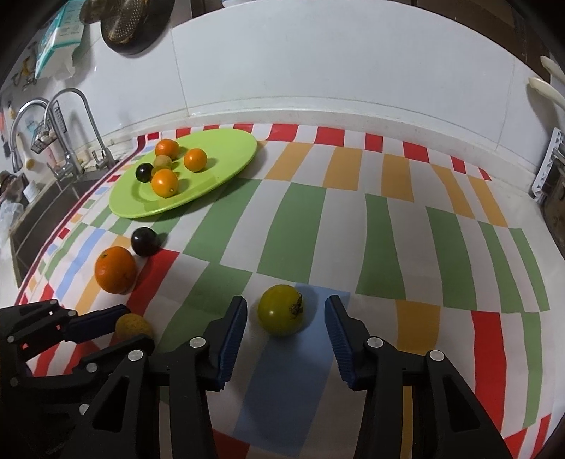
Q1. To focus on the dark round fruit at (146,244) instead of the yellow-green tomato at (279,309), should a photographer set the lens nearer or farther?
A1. farther

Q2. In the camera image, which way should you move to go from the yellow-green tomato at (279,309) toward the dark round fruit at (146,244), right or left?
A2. left

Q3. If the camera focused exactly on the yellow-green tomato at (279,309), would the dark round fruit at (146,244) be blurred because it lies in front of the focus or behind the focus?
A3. behind the focus

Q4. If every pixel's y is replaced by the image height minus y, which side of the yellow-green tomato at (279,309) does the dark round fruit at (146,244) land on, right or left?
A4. left

